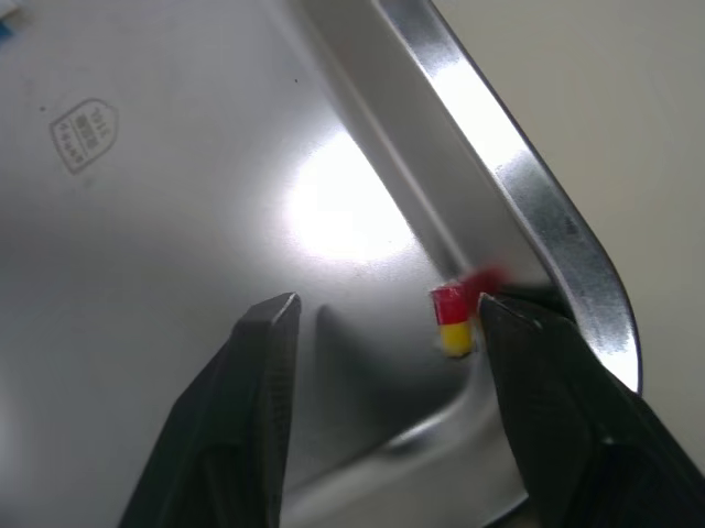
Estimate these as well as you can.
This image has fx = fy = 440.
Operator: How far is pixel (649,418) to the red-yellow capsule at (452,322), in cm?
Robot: 5.0
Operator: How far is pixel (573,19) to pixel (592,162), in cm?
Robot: 3.8
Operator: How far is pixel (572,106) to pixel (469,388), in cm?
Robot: 7.6
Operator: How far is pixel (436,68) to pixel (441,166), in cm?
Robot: 2.1
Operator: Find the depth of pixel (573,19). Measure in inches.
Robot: 4.3
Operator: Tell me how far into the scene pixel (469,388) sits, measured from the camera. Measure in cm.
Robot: 10.8
